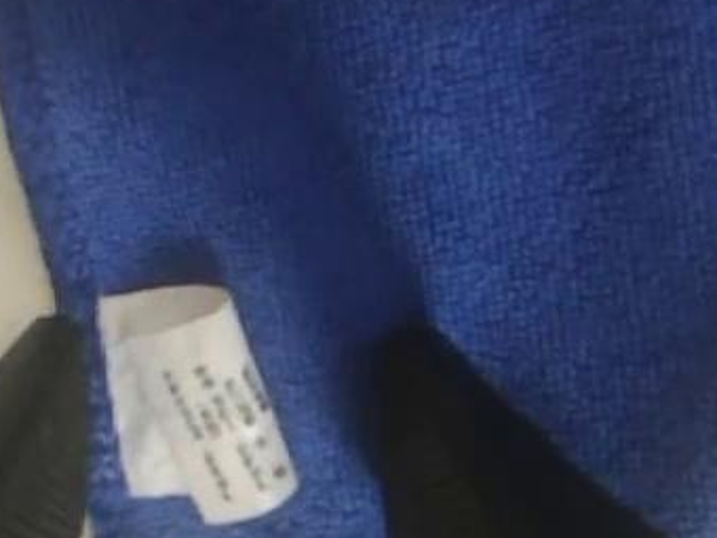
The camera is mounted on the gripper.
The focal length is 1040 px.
Query: Depth to the white tag located at column 199, row 433, please.
Result: 11.7 cm.
Query: What's the grasp width for the white tag located at column 199, row 433?
Result: 1.8 cm.
Query: How far does the white tag located at column 199, row 433 extend at its longest?
Result: 2.7 cm.
